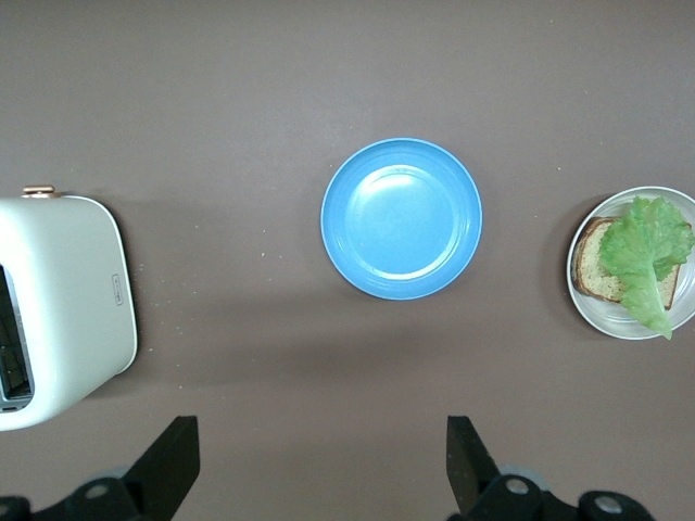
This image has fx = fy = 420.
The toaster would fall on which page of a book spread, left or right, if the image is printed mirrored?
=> Right
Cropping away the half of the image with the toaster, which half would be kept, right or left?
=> Right
